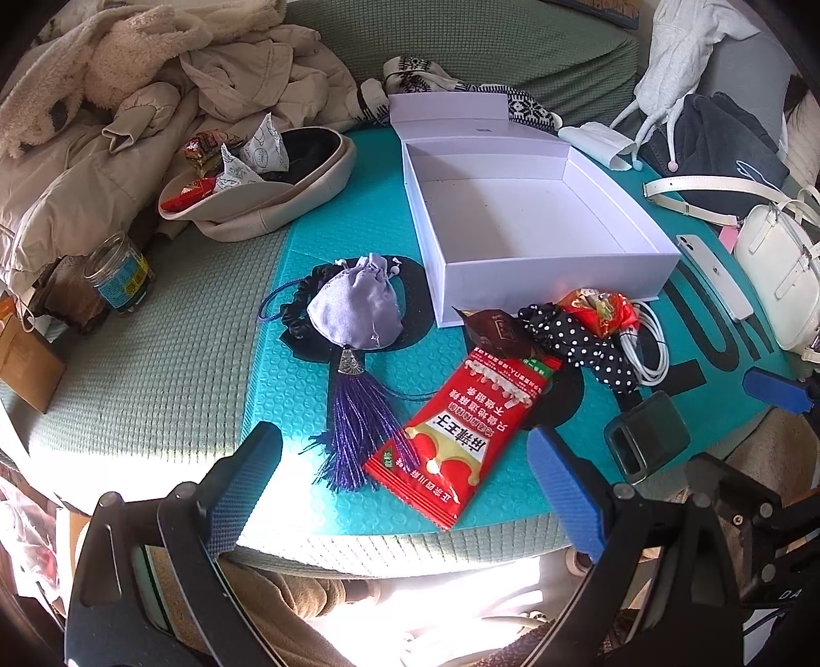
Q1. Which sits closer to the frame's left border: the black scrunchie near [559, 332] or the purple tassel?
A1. the purple tassel

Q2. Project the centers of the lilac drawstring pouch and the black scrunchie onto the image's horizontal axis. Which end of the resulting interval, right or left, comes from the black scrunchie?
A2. right

